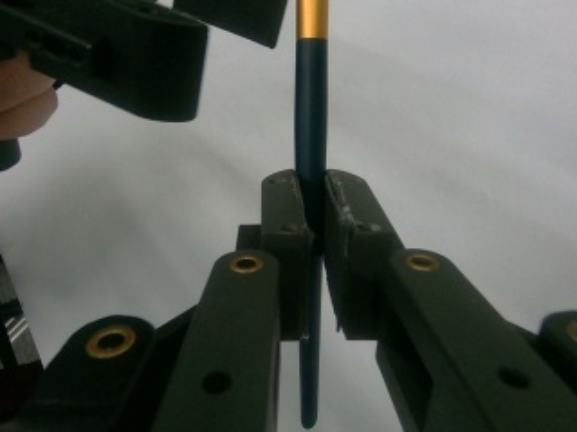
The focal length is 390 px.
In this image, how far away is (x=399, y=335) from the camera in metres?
0.075

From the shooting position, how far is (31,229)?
0.309m

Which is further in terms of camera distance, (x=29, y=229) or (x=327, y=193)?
(x=29, y=229)

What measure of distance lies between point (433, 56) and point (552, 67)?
0.204ft

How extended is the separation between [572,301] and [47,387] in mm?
174

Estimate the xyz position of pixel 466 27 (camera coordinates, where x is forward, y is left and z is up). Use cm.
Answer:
(23.8, -10.8, 11.4)

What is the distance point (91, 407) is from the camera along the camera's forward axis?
48 millimetres

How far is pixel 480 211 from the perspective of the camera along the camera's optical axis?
181 mm

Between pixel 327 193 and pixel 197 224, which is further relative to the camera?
pixel 197 224

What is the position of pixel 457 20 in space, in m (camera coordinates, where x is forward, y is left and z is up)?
(0.244, -0.105, 0.122)

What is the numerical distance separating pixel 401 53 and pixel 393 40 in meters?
0.014

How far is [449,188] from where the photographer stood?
192mm

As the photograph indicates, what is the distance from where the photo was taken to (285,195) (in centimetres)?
9.1

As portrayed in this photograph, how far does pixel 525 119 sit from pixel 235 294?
0.191 metres

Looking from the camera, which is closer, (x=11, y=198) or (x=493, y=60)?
(x=493, y=60)

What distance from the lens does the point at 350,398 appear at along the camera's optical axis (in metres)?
0.163

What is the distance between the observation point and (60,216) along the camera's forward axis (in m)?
0.303
